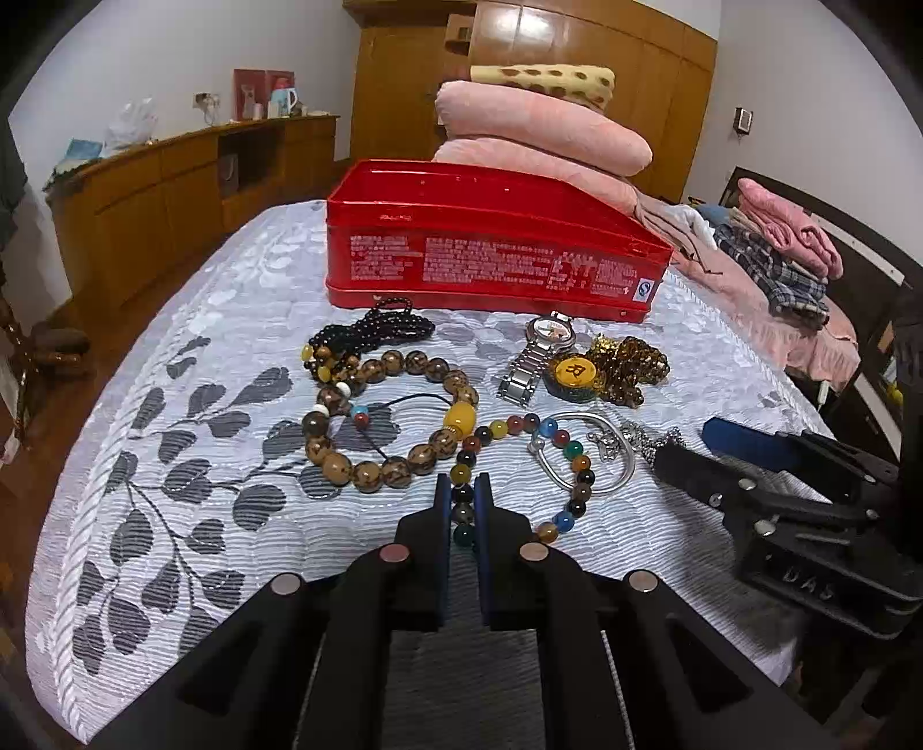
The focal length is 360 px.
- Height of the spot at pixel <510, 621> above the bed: 3.6 cm.
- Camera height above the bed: 11.3 cm.
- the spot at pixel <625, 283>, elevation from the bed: 3.2 cm.
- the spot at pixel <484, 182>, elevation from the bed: 4.9 cm.
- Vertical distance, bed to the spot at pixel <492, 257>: 3.7 cm.
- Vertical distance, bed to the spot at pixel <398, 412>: 0.0 cm.
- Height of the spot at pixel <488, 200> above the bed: 2.7 cm.
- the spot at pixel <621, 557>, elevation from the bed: 0.0 cm.
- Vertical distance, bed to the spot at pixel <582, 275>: 3.2 cm.
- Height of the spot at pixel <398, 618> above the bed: 3.4 cm.
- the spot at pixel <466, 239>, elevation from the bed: 4.7 cm.
